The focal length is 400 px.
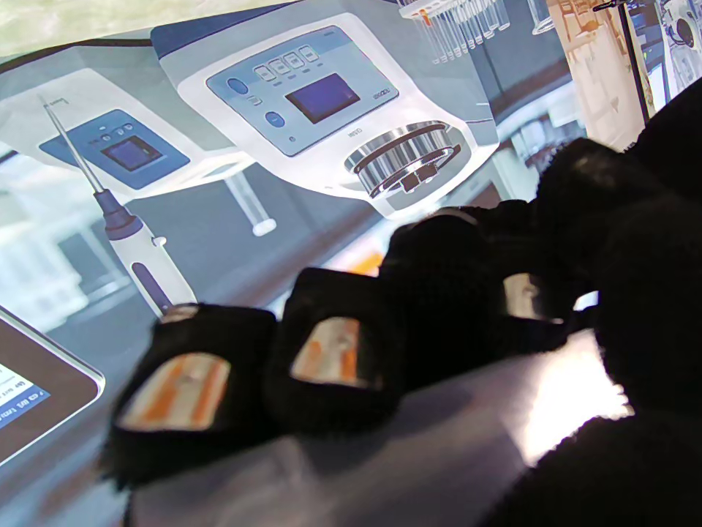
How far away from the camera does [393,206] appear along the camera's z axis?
2.579ft

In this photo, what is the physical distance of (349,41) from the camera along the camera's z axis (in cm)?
76.7

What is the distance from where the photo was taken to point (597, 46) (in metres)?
2.214

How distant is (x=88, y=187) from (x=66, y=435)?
29.9 cm

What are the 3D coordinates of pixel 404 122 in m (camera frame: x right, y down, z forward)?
(0.113, -0.294, 0.828)

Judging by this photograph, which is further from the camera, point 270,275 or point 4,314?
point 270,275

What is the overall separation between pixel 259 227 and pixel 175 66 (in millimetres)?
251

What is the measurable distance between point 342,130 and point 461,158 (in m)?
0.337

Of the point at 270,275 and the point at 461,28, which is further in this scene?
the point at 461,28

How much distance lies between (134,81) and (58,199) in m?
0.184

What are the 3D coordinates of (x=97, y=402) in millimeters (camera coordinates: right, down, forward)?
(-307, 170, 519)

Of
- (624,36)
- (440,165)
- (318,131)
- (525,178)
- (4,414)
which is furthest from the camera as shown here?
(624,36)

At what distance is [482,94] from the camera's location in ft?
3.344

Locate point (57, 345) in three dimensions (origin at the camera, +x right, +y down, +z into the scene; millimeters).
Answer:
(-342, 97, 503)

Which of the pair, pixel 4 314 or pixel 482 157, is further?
pixel 482 157

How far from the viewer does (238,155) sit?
2.052ft

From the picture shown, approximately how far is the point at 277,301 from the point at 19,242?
312 mm

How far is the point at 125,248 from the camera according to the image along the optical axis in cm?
54.0

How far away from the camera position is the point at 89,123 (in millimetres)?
531

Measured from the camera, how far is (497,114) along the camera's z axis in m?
1.071

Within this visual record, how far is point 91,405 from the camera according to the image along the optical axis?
0.516 m

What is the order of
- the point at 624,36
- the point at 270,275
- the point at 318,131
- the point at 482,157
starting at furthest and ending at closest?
the point at 624,36 → the point at 482,157 → the point at 318,131 → the point at 270,275

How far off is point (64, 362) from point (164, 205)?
222mm
